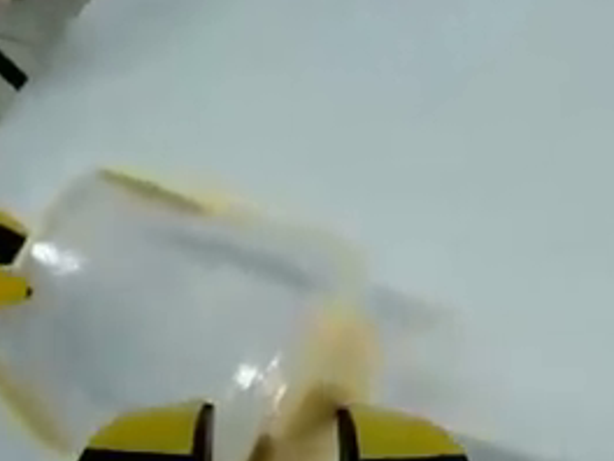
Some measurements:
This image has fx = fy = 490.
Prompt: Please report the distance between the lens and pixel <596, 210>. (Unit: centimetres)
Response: 17.9

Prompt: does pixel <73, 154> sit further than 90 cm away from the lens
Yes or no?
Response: No.

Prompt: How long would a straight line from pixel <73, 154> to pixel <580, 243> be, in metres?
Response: 0.408

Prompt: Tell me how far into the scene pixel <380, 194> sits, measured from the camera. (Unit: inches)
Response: 9.2

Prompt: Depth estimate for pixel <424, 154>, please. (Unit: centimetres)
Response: 23.4

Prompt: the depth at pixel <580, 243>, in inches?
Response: 7.0

